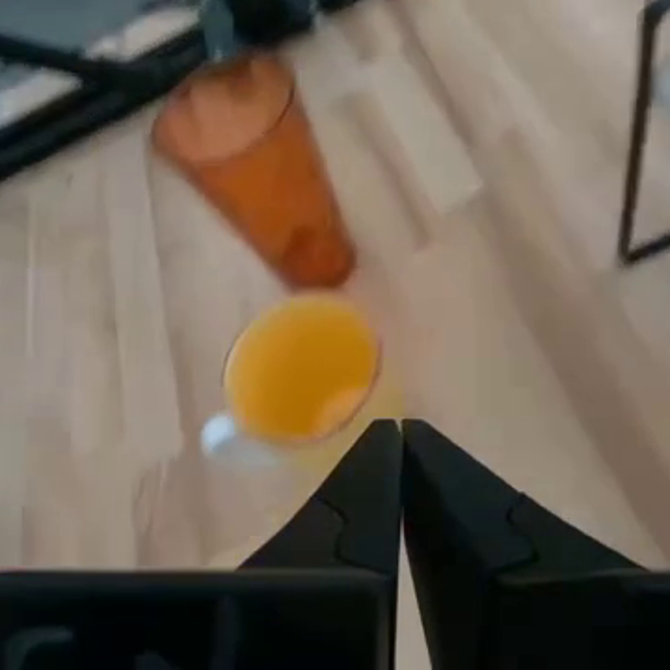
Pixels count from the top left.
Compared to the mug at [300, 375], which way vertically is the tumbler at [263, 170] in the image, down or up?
Up.
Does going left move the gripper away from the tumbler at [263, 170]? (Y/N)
N.
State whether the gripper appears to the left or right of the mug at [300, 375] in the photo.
Right.
